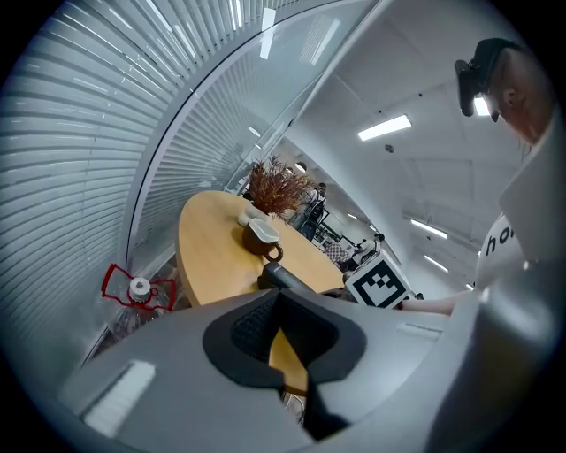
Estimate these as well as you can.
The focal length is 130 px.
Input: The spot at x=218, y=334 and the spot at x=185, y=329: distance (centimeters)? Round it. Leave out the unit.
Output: 2
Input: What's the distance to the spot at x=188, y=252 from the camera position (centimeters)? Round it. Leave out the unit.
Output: 20
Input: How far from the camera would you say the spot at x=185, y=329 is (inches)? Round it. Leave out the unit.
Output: 2
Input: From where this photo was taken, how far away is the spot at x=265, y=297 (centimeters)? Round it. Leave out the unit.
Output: 9
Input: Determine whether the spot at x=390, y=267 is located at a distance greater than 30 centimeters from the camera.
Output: No
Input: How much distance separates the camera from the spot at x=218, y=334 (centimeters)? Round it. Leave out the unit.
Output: 5
